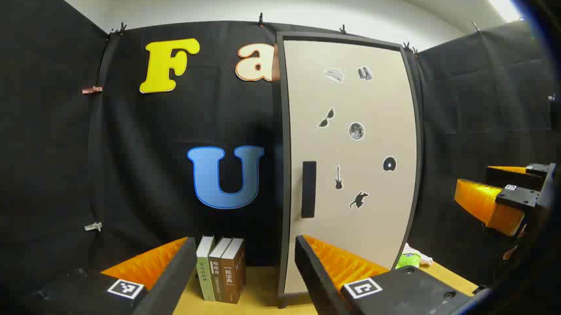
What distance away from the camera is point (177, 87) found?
2.580ft

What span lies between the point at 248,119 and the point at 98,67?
791mm

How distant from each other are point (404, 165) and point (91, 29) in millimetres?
1350

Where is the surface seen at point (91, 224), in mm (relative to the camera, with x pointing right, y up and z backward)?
(-762, -353, -566)

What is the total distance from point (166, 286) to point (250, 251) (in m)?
0.925

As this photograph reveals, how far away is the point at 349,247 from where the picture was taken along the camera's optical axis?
0.502 m

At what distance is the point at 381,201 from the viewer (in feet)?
1.625

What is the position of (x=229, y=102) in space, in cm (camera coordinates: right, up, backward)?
(-21.6, 26.7, -85.0)

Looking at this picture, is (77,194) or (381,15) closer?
(77,194)

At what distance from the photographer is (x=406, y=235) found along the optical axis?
48.6cm

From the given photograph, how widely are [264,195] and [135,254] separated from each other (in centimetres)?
72.9

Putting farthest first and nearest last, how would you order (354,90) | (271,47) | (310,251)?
(271,47), (354,90), (310,251)

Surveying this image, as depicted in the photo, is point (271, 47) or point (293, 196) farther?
point (271, 47)

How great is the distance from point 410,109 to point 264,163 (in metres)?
0.614

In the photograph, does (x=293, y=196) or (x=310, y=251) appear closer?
(x=310, y=251)

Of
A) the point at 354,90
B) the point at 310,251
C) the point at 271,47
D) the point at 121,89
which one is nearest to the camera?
the point at 310,251

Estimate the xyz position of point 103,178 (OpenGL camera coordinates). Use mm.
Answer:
(-739, -121, -657)

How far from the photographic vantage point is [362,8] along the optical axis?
3.162ft

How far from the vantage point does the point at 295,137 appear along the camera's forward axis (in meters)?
0.472

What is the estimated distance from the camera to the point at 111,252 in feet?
2.118

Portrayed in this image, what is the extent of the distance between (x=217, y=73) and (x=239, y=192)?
60.6cm

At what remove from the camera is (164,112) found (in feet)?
2.559

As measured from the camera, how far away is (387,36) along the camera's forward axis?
996 millimetres
